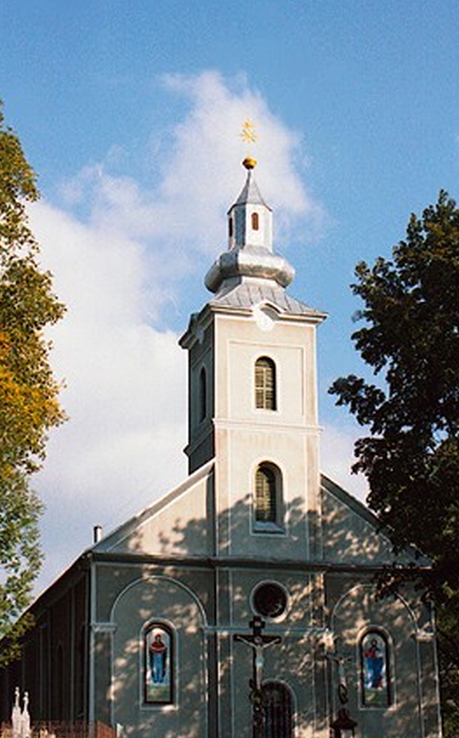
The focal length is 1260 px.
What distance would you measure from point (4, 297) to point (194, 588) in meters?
15.9

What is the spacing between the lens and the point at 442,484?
3007 centimetres

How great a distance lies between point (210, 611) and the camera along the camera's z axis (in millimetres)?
36167

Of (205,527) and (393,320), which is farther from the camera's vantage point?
(205,527)

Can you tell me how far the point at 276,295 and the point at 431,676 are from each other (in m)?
12.9

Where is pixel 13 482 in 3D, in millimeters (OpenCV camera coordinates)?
(-6086, 3190, 35359)

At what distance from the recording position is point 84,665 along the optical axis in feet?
120

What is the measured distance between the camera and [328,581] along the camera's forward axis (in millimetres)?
37588

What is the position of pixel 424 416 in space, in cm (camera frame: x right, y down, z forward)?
(491, 118, 3159)

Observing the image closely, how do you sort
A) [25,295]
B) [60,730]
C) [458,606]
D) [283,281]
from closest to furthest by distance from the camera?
[25,295] < [458,606] < [60,730] < [283,281]

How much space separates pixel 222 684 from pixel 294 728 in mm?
2471

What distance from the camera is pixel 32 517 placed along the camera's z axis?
35.4 meters

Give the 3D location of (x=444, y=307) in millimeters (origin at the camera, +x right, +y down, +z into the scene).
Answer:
(5268, -1497, 30987)

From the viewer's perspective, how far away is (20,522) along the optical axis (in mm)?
35190

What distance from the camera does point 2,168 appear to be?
22271 mm

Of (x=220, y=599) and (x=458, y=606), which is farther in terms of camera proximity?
(x=220, y=599)

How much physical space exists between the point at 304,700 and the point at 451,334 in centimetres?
1225

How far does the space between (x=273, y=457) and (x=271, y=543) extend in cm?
263

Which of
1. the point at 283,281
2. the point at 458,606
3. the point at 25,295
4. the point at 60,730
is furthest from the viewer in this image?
the point at 283,281

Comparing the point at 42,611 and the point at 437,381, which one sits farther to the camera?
the point at 42,611

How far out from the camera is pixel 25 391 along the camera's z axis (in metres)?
25.2

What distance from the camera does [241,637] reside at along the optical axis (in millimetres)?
34461

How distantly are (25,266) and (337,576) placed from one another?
18175 mm
